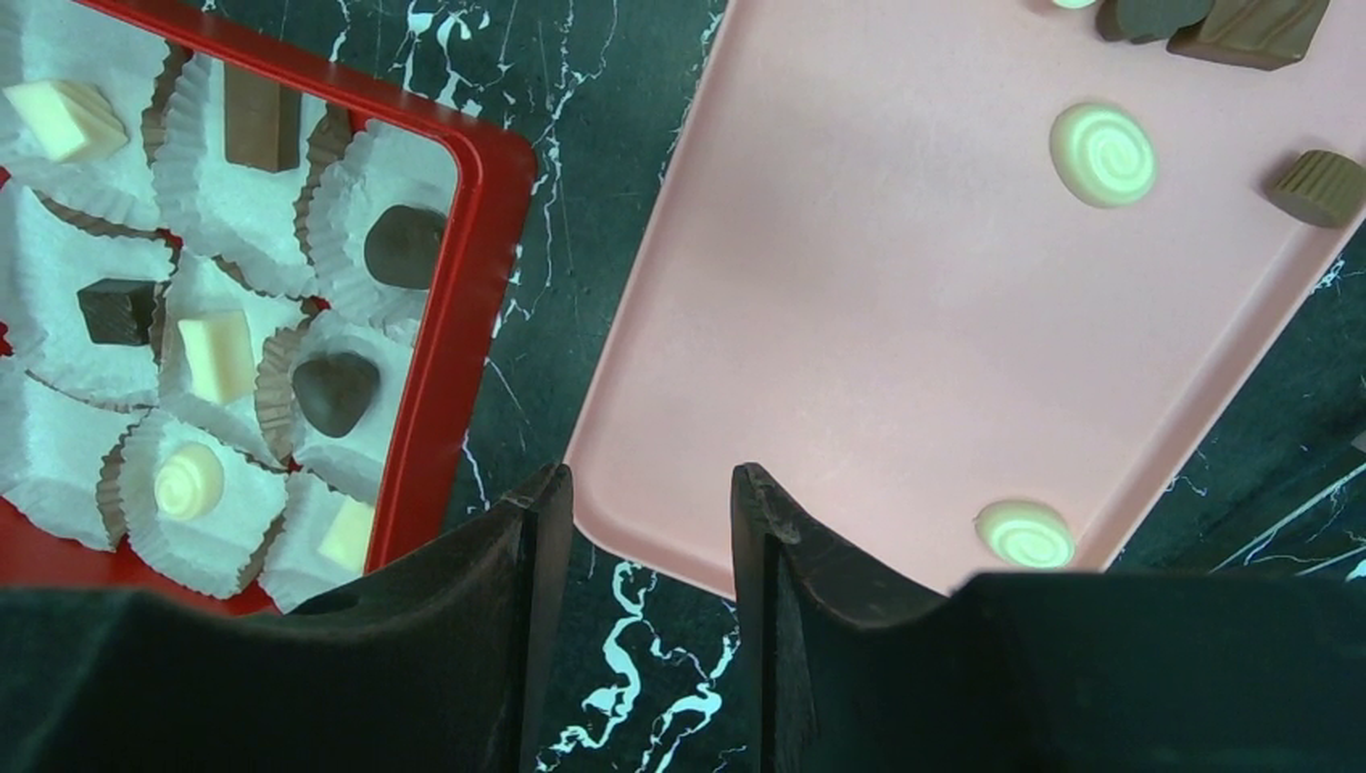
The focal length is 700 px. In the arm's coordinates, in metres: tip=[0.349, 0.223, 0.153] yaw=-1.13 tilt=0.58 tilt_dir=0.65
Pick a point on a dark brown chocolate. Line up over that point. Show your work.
Dark brown chocolate: at (1254, 33)
Going straight down, the gripper lands at: (705, 336)
Gap right in the picture: about 0.169 m
Gap up in the picture: about 0.103 m
Picture right, in the arm's axes = (cos(yaw), sin(yaw)) = (cos(-1.13), sin(-1.13)) = (0.427, -0.904)
Picture up, in the arm's axes = (-sin(yaw), cos(yaw)) = (0.904, 0.427)
Move = gap right * picture right + gap up * picture up = 0.169 * (0.427, -0.904) + 0.103 * (0.904, 0.427) = (0.165, -0.109) m
Target = tip + move = (0.349, 0.223) + (0.165, -0.109) = (0.514, 0.114) m
Length of the move = sqrt(0.165^2 + (-0.109)^2) = 0.198 m
Lined up before the move (within 0.02 m)? 0.198 >= 0.02, so no
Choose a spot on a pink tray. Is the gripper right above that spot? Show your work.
Pink tray: at (941, 338)
Going straight down, the gripper lands at: (705, 336)
Gap right in the picture: about 0.091 m
Gap up in the picture: about 0.001 m
Picture right, in the arm's axes = (cos(yaw), sin(yaw)) = (cos(-1.13), sin(-1.13)) = (0.427, -0.904)
Picture up, in the arm's axes = (-sin(yaw), cos(yaw)) = (0.904, 0.427)
Move = gap right * picture right + gap up * picture up = 0.091 * (0.427, -0.904) + 0.001 * (0.904, 0.427) = (0.040, -0.082) m
Target = tip + move = (0.349, 0.223) + (0.040, -0.082) = (0.389, 0.141) m
Length of the move = sqrt(0.040^2 + (-0.082)^2) = 0.091 m
Lined up (within 0.02 m)? 0.091 >= 0.02, so no
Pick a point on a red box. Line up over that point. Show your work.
Red box: at (44, 559)
Going straight down, the gripper lands at: (705, 336)
Gap right in the picture: about -0.297 m
Gap up in the picture: about -0.104 m
Picture right, in the arm's axes = (cos(yaw), sin(yaw)) = (cos(-1.13), sin(-1.13)) = (0.427, -0.904)
Picture up, in the arm's axes = (-sin(yaw), cos(yaw)) = (0.904, 0.427)
Move = gap right * picture right + gap up * picture up = -0.297 * (0.427, -0.904) + (-0.104) * (0.904, 0.427) = (-0.221, 0.224) m
Target = tip + move = (0.349, 0.223) + (-0.221, 0.224) = (0.128, 0.447) m
Length of the move = sqrt((-0.221)^2 + 0.224^2) = 0.315 m
Lined up before the move (within 0.02 m)? 0.315 >= 0.02, so no
